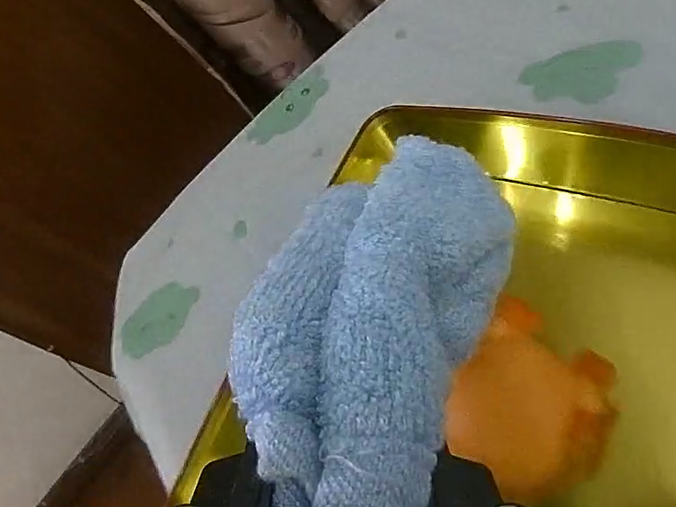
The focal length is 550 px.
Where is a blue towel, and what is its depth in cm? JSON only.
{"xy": [425, 268], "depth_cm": 10.0}
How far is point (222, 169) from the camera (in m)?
0.36
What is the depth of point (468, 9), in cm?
29.5
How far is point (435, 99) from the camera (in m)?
0.27
